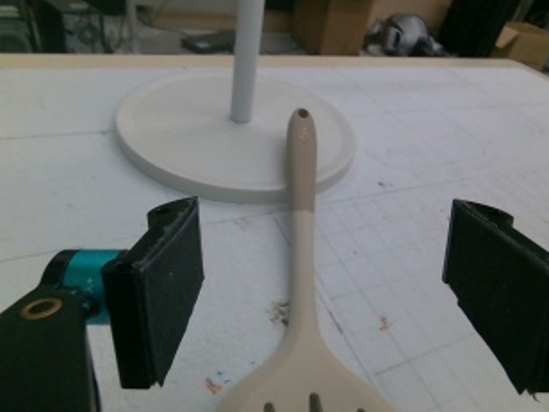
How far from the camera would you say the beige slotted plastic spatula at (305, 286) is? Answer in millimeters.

226

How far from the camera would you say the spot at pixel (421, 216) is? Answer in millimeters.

295

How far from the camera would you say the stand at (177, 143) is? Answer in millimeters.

305

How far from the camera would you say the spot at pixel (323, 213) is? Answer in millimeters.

282

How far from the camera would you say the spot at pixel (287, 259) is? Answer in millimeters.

242

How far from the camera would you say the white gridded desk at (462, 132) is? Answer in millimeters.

422

